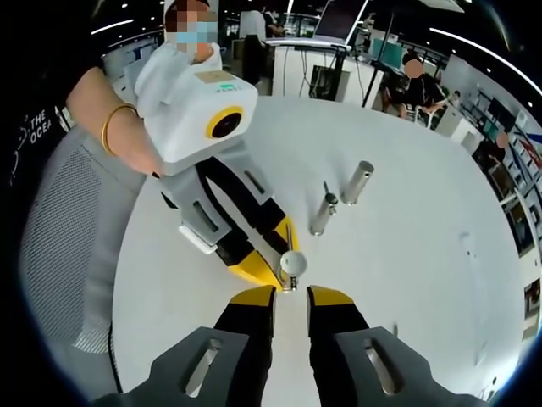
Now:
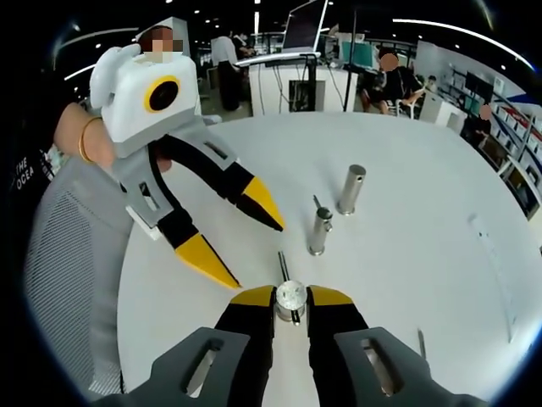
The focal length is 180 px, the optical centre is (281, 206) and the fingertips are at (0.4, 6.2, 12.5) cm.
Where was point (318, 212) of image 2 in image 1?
[326, 196]
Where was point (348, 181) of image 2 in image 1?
[356, 175]
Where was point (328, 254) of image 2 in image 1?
[326, 236]
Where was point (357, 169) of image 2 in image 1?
[366, 165]
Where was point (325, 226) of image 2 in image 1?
[330, 210]
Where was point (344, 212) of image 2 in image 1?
[347, 202]
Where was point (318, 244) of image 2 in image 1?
[319, 226]
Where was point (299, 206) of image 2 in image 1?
[305, 188]
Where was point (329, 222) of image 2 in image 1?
[334, 207]
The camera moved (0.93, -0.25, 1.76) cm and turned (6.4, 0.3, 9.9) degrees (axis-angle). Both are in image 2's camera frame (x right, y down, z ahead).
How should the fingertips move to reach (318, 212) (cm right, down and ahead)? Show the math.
Match in image 1: (326, 196)
Lens distortion: small
Corrected for the turn = (326, 196) rotated by (-6.4, -0.3, -9.9) degrees = (324, 209)
Shift in x = 324 - 318 = 6 px, too small to triangulate
Depth by eye ≈ 14.3 cm
Right of the camera = (x - centre x) · depth / focal length = (318 - 281) · 14.3 / 180 = 2.9 cm
Down from the camera = (y - centre y) · depth / focal length = (212 - 206) · 14.3 / 180 = 0.5 cm
Offset = (right, down, depth) - fingertips = (2.9, 0.5, 14.3) - (0.4, 6.2, 12.5) = (2.5, -5.7, 1.8) cm
Between the fingers? no
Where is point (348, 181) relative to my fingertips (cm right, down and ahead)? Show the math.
Match in image 1: (356, 175)
Lens distortion: small
Corrected for the turn = (356, 175) rotated by (-6.4, -0.3, -9.9) degrees = (349, 183)
Shift in y = 183 - 181 = 2 px, too small to triangulate
Depth by eye ≈ 18.6 cm
Right of the camera ≈ 7.3 cm
Down from the camera ≈ -2.8 cm
Offset = (right, down, depth) - fingertips = (7.3, -2.8, 18.6) - (0.4, 6.2, 12.5) = (6.9, -9.0, 6.1) cm
Between the fingers? no
